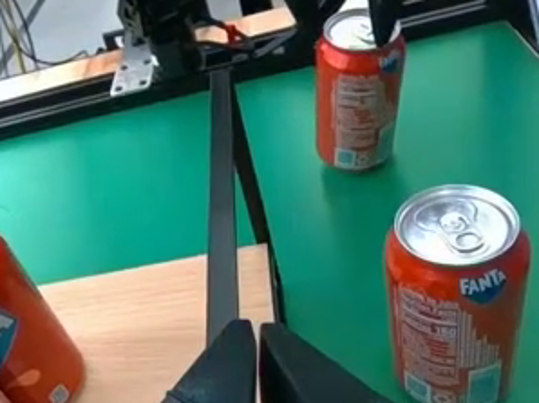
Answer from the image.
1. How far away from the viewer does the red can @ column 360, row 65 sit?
about 0.433 meters
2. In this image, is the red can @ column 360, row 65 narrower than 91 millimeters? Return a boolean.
true
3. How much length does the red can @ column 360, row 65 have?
about 0.125 meters
